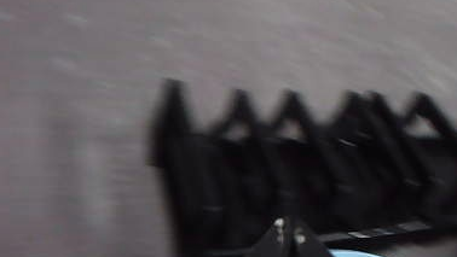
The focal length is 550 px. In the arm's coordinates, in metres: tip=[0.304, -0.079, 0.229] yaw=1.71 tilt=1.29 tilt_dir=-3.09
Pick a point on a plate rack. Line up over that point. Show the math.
Plate rack: pixel (379, 170)
Going straight down, the gripper lands: below the picture
Error right in the picture: about 0.120 m
Error up in the picture: about 0.228 m
Picture right, in the arm's axes = (cos(yaw), sin(yaw)) = (cos(1.71), sin(1.71)) = (-0.139, 0.990)
Picture up, in the arm's axes = (-sin(yaw), cos(yaw)) = (-0.990, -0.139)
Move = error right * picture right + error up * picture up = 0.120 * (-0.139, 0.990) + 0.228 * (-0.990, -0.139) = (-0.242, 0.087) m
New position = tip + move = (0.304, -0.079) + (-0.242, 0.087) = (0.062, 0.008) m
Length of the move = sqrt((-0.242)^2 + 0.087^2) = 0.257 m
Already lined up (within 0.02 m)? 0.257 >= 0.02, so no
